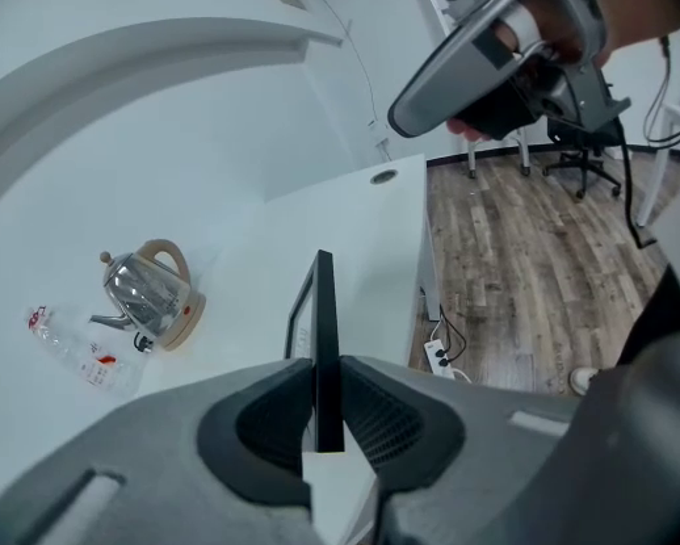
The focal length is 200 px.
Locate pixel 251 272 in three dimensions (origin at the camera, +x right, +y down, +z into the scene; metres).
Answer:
(-0.187, 0.001, 0.393)

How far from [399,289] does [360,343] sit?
7.2cm

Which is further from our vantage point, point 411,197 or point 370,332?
point 411,197

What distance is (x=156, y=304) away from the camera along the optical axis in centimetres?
30.3

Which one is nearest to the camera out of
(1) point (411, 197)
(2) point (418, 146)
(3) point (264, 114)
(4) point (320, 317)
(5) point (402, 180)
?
(4) point (320, 317)

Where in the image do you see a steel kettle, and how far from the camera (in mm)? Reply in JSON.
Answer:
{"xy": [148, 296], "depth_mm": 293}

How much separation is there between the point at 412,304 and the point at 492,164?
2.237 meters

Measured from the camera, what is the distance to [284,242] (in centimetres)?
41.7

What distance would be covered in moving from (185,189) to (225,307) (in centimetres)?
42.8

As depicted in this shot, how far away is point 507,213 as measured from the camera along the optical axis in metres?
1.141

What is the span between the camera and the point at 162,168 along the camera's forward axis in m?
0.407

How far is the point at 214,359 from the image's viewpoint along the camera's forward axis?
26.8cm

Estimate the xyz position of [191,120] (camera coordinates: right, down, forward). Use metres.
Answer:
(-0.493, -0.510, 0.451)

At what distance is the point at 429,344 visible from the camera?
2.777 feet

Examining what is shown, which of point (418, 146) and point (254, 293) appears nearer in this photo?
point (254, 293)

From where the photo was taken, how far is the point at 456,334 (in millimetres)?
857

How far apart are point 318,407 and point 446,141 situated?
2.331m

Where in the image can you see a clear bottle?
(72, 347)

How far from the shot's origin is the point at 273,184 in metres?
0.775
